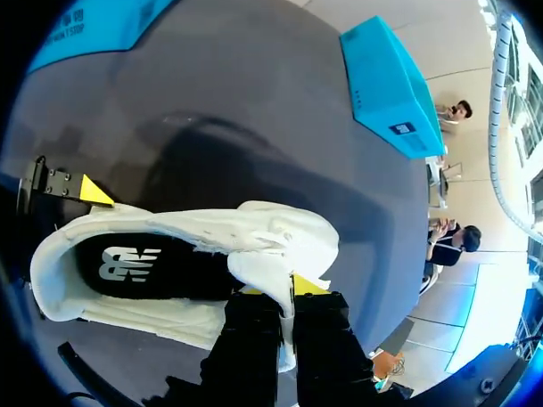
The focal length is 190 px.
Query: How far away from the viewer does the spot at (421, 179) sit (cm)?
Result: 58.9
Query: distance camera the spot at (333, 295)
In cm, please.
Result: 8.7
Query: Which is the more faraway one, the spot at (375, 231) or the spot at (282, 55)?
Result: spot at (375, 231)
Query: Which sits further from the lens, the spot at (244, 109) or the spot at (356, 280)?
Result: spot at (356, 280)
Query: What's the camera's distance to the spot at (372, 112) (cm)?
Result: 29.5
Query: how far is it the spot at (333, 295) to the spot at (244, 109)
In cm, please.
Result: 21.7
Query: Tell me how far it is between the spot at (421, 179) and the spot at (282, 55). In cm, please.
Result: 70.8
